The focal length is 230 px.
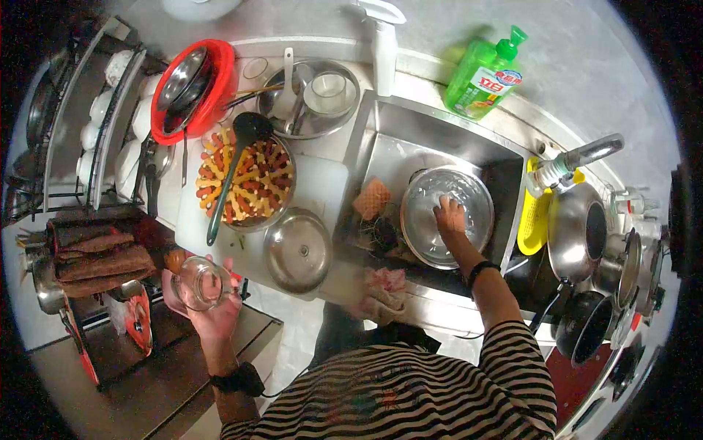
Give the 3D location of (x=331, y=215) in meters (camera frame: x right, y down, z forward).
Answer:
(-0.026, -0.013, 0.480)

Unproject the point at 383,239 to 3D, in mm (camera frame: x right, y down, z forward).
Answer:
(113, 52, 650)

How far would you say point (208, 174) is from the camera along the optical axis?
0.42 m

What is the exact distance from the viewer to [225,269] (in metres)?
0.34

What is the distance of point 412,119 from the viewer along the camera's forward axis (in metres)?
0.64

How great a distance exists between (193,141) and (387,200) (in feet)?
1.99

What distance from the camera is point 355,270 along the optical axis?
0.56 m

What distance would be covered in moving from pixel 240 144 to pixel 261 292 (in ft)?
3.59

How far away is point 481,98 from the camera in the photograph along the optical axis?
13.02 inches

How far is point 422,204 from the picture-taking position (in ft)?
1.99

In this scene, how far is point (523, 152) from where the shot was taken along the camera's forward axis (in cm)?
41.5

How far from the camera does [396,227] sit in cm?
65.7

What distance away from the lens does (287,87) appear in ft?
1.40

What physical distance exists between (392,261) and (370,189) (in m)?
0.22

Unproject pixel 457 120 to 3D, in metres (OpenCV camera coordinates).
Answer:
(0.265, -0.236, 0.441)

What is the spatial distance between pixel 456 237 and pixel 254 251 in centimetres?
48.3

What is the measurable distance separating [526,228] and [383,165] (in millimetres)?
460
